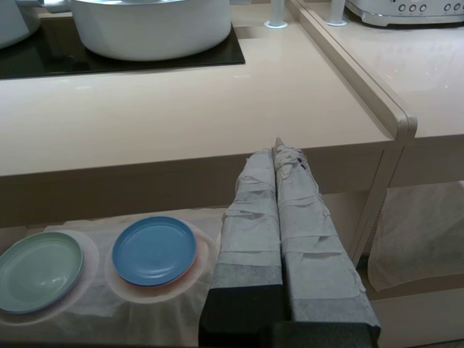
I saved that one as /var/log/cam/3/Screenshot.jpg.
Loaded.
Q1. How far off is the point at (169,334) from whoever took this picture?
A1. About 28 in.

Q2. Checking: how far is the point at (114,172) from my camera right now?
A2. About 16 in.

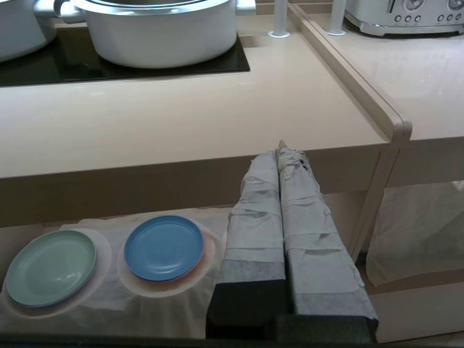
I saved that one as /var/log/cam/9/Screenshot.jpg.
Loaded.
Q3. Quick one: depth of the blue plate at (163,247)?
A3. About 31 in.

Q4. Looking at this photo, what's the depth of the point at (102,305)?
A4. About 28 in.

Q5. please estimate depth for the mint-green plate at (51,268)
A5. About 30 in.

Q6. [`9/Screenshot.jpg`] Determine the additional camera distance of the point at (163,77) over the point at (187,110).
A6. About 4 in.

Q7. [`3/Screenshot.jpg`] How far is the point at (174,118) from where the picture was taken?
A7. About 19 in.

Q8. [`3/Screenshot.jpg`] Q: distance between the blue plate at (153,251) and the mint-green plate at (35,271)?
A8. About 10 in.

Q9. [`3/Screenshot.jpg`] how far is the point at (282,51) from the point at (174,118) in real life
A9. About 12 in.

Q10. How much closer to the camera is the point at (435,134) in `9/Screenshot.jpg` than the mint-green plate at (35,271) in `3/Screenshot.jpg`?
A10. 13 in.

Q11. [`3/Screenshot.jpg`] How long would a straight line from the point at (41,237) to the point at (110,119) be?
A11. About 19 in.

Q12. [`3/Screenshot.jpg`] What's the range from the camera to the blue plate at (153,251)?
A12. About 31 in.

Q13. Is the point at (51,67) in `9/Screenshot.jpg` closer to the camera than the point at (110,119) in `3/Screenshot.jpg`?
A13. No.

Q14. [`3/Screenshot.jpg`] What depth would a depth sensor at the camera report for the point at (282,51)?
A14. About 26 in.

